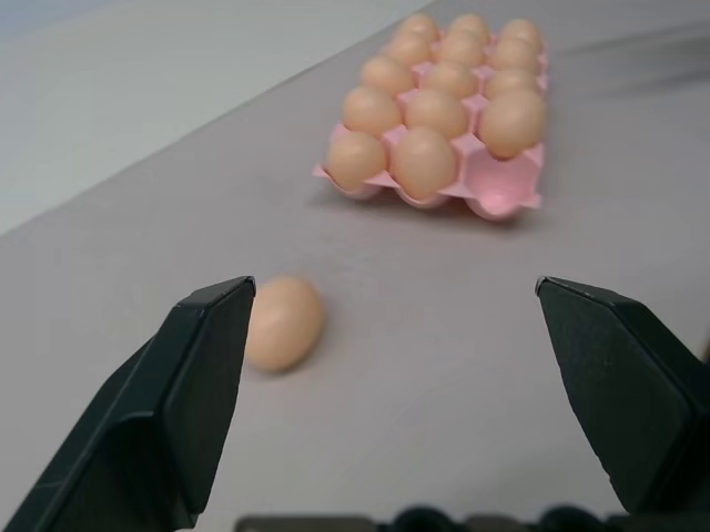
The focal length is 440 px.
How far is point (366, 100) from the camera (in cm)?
28.6
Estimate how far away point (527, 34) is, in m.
0.34
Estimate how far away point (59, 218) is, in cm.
29.3
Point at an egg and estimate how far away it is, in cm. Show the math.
Position in the image: (286, 320)
Edges: (278, 370), (295, 277)
Apparent size = √((295 - 278)² + (370 - 277)²) = 95 px
Physical size ≈ 4.2 cm
Distance = focal length · physical size / apparent size = 440 · 4.2 / 95 = 19.5 cm
